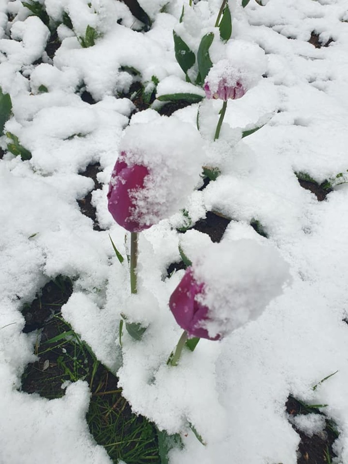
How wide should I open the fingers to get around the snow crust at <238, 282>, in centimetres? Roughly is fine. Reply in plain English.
The width across the snow crust at <238, 282> works out to 6 cm.
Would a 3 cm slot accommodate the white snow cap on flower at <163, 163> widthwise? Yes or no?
No
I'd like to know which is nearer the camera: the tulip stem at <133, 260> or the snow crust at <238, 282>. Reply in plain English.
Of the snow crust at <238, 282> and the tulip stem at <133, 260>, the one nearer the lens is the snow crust.
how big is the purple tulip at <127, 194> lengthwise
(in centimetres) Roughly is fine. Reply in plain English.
Measured end to end, the purple tulip at <127, 194> is approximately 6 cm.
